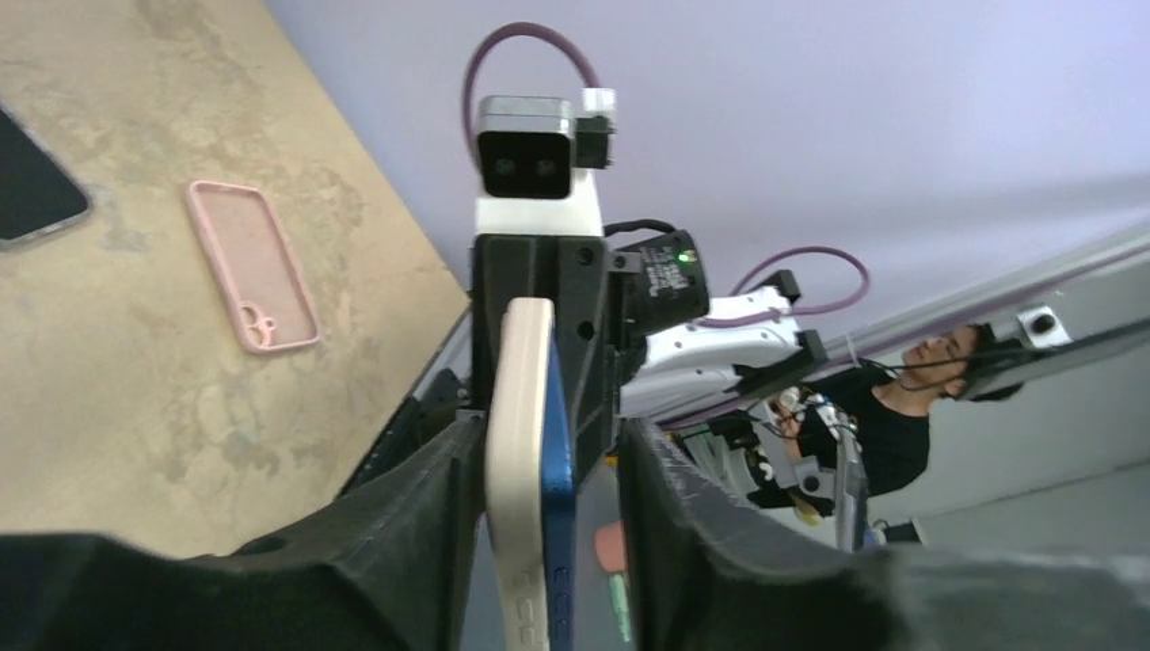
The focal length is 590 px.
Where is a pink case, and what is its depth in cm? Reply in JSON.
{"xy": [252, 263], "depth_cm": 49.9}
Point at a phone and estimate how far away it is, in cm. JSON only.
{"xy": [45, 204], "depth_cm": 36.4}
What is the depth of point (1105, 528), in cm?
261.3
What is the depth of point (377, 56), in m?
0.691
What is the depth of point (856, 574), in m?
0.039
